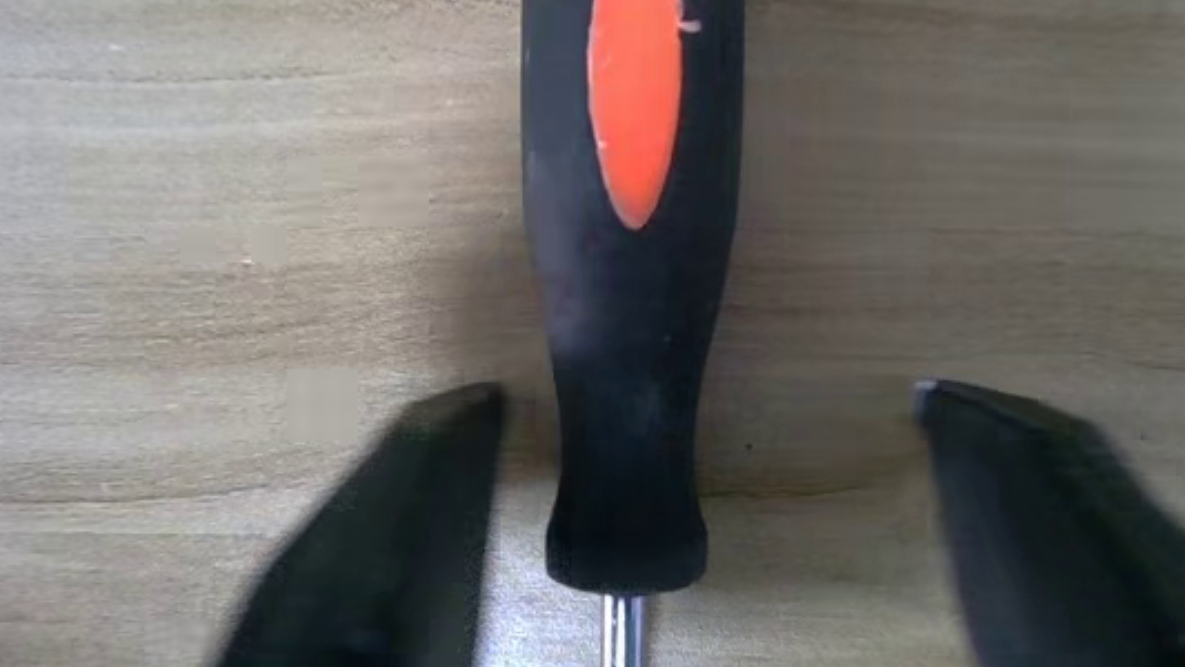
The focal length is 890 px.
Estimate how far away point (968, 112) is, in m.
0.11
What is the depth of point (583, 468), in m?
0.10
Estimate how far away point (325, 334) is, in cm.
11.2
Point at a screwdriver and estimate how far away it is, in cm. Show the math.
Location: (634, 16)
Opposite edges: (538, 283), (720, 286)
Size in the image = sqrt((720 - 538)^2 + (286 - 283)^2) = 182 px
Physical size ≈ 2.0 cm
Distance from the camera = focal length * physical size / size in the image = 890 * 2.0 / 182 = 9.8 cm
